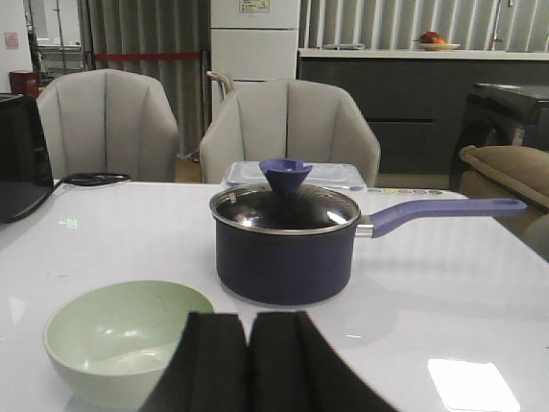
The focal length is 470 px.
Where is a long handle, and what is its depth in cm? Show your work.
Position in the image: (390, 218)
Opposite edges: (370, 223), (515, 199)
Span in pixels = sqrt((515 - 370)^2 + (223 - 199)^2) = 147 px
Physical span: about 16.0 cm
Depth = focal length * physical span / span in pixels = 470 * 16.0 / 147 = 51.2 cm
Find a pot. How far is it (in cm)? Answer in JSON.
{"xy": [285, 240], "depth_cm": 47.6}
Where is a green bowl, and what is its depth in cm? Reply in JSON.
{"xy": [110, 341], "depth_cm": 44.7}
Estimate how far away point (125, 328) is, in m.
0.456
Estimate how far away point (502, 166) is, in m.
1.459
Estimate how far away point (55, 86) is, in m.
1.500
